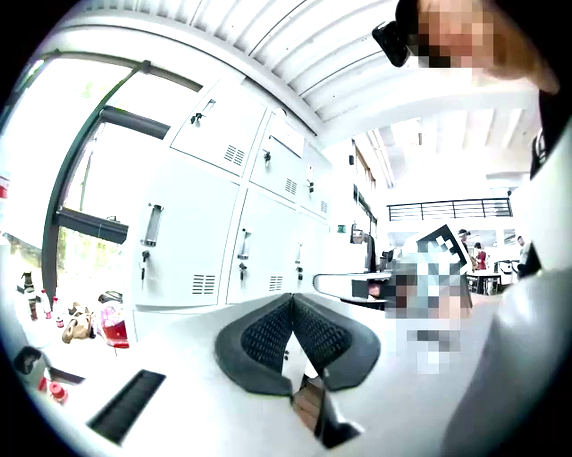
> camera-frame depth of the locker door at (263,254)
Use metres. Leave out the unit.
0.509
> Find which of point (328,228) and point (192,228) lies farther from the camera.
point (328,228)
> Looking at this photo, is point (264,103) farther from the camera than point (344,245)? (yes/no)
no
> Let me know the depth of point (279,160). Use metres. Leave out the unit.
0.573
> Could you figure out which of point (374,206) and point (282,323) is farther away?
point (374,206)
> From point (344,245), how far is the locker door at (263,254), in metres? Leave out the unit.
0.587
